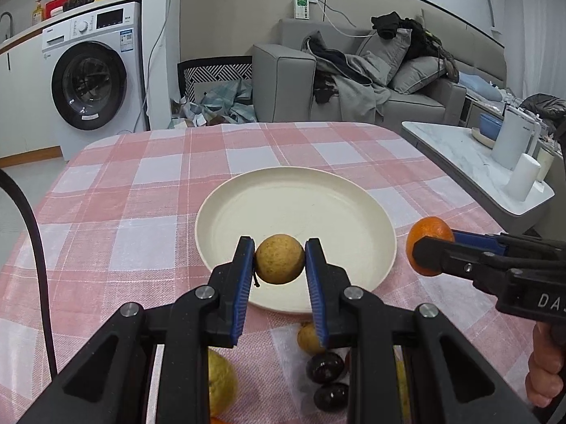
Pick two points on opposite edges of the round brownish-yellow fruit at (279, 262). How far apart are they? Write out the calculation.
Actual span ≈ 2.5 cm
Edge pixels: (279, 233), (279, 285)
Span in the image = 285 − 233 = 52 px
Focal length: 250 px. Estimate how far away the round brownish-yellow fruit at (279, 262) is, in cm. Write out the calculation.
Depth = focal length × actual span / span in the image = 250 × 2.5 / 52 = 12.0 cm
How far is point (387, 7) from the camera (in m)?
1.628
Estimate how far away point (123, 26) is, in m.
0.862
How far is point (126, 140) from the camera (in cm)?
42.4
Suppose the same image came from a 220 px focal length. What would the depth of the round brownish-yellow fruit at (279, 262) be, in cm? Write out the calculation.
Depth = focal length × actual span / span in the image = 220 × 2.5 / 52 = 10.6 cm
